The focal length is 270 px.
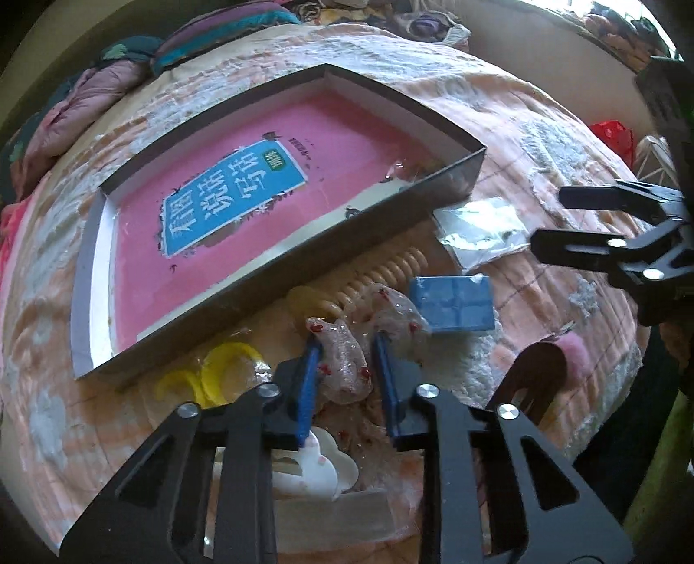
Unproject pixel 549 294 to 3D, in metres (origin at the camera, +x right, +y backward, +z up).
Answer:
(0.132, -0.137, -0.012)

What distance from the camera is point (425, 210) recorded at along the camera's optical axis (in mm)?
154

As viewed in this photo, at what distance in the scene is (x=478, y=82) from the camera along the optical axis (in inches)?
10.08

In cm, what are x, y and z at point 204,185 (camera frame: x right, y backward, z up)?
(-12.2, -19.7, 7.8)

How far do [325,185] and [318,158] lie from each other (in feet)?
0.110

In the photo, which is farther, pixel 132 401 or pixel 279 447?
pixel 132 401

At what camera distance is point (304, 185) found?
18.3cm

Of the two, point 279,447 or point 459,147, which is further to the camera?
point 459,147

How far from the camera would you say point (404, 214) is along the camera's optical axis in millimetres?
143

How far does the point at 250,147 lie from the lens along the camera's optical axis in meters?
0.217

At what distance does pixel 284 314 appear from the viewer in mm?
143

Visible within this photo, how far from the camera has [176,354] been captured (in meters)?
0.122

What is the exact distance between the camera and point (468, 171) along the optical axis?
5.70 inches

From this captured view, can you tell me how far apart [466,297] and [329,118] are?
0.207 meters

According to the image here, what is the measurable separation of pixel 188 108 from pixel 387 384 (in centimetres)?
47.7

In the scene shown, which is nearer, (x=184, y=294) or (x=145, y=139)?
(x=184, y=294)

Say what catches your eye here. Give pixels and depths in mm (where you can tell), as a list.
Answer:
- shallow grey box (269, 277): 120 mm
- blue block (453, 301): 121 mm
- dark brown clip (533, 372): 103 mm
- beige spiral tie (382, 273)

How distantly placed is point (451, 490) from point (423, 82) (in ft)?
1.159
